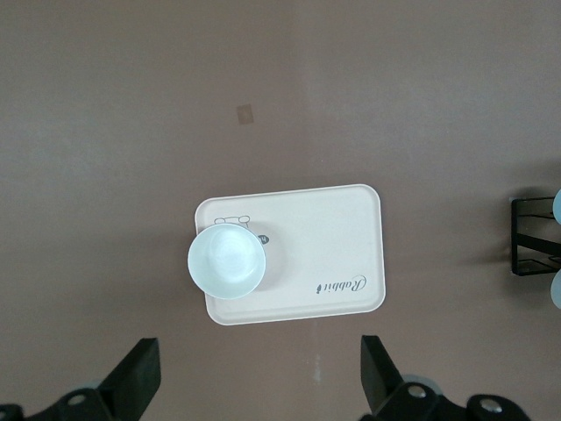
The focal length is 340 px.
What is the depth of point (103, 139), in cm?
55.1
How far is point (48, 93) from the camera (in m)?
0.541
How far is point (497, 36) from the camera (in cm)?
53.1
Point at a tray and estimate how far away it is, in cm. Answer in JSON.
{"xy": [320, 234], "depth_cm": 56.9}
